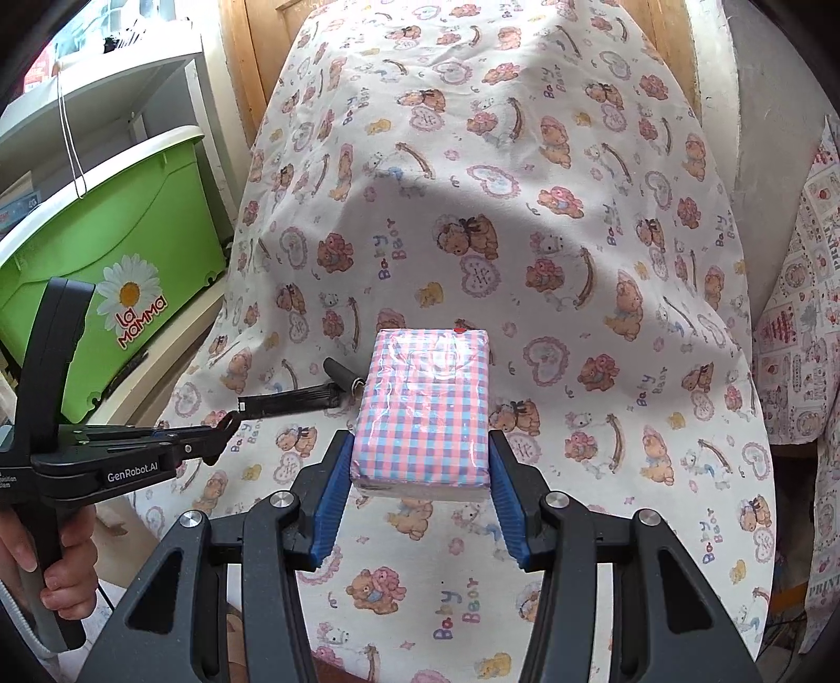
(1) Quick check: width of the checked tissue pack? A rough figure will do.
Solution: approx. 5 cm
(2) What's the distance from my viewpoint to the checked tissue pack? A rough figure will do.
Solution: approx. 12 cm
